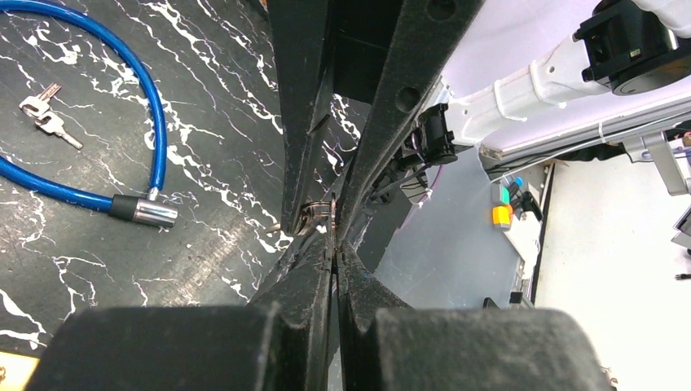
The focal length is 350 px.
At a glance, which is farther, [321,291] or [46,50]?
[46,50]

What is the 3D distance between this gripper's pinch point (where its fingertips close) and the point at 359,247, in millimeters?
409

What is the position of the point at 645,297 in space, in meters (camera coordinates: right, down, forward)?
(1.707, 0.550, 1.935)

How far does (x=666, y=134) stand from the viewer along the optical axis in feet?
2.161

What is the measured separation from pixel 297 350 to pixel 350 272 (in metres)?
0.053

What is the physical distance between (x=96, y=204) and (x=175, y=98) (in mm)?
154

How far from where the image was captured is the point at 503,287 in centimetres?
81.7

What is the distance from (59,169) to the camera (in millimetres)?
329

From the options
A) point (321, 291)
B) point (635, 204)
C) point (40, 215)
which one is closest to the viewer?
point (321, 291)

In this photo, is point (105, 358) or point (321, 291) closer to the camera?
point (105, 358)

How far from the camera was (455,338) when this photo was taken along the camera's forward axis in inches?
1.26

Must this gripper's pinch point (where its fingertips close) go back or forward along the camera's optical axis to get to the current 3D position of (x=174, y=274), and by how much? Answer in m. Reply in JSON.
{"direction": "forward", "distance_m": 0.226}

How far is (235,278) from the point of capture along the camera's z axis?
1.367 ft

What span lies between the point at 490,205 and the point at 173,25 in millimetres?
751

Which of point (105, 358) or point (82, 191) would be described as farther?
point (82, 191)

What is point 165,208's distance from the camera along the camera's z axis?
1.181 feet

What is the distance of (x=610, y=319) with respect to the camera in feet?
6.491

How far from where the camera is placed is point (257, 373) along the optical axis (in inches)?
1.29

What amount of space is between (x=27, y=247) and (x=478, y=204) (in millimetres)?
792

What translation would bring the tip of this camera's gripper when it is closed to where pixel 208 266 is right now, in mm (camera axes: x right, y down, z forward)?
(-146, 59, 250)

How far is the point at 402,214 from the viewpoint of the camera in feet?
2.085

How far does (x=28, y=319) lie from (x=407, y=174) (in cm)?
54.6

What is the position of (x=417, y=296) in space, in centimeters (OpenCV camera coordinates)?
(13.7, 17.1, 61.5)

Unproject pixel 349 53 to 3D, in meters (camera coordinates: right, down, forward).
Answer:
(0.004, -0.061, 0.146)

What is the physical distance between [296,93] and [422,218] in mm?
574

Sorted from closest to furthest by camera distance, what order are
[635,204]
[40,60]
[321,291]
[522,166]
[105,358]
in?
[105,358] < [321,291] < [40,60] < [522,166] < [635,204]

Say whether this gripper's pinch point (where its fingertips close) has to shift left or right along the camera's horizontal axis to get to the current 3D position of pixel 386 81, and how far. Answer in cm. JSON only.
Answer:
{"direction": "right", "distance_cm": 1.9}
